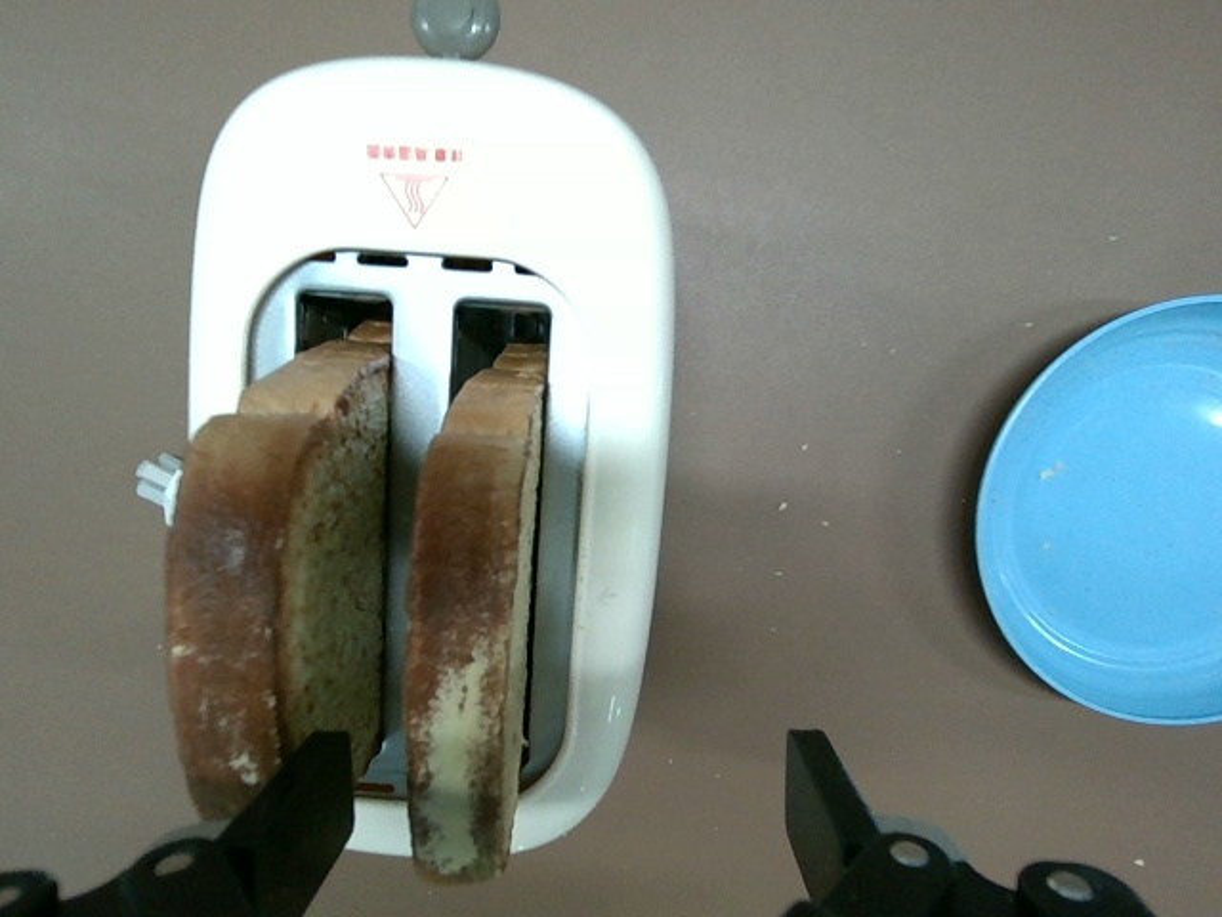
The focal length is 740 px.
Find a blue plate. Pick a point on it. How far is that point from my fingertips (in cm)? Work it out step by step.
Where the fingertips would meet: pixel (570, 746), depth: about 16.4 cm
Blue plate: pixel (1100, 488), depth: about 34.6 cm
Ahead = object depth - fingertip depth = 34.6 - 16.4 = 18.2 cm
Right of the fingertips: about 23.8 cm
Down from the fingertips: about -5.2 cm
Straight-line distance = sqrt(ahead^2 + right^2 + down^2) = sqrt(18.2^2 + 23.8^2 + (-5.2)^2) = 30.4 cm
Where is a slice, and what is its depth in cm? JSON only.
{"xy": [478, 497], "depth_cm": 13.0}
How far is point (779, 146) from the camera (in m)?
0.332
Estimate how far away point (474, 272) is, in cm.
18.9
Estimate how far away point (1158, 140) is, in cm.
32.9
